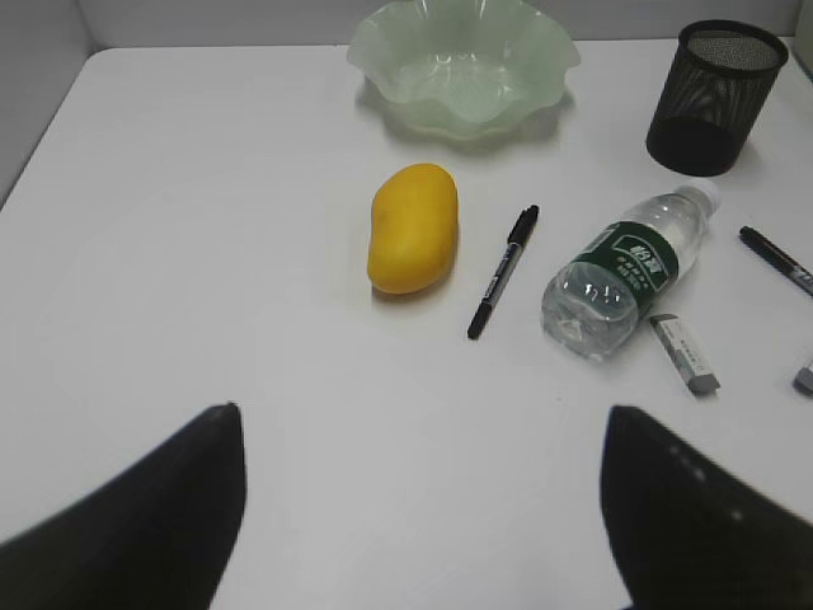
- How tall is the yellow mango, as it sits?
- 0.051 m.
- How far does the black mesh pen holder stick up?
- 0.097 m.
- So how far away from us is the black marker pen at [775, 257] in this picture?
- 0.470 m.
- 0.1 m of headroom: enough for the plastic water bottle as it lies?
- Yes.
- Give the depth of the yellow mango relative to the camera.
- 0.423 m.
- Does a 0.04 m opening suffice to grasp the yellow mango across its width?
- No.
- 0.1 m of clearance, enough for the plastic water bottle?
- Yes.
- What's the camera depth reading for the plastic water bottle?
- 0.391 m.
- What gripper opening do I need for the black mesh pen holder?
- 0.076 m.
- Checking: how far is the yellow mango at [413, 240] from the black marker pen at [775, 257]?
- 0.274 m.
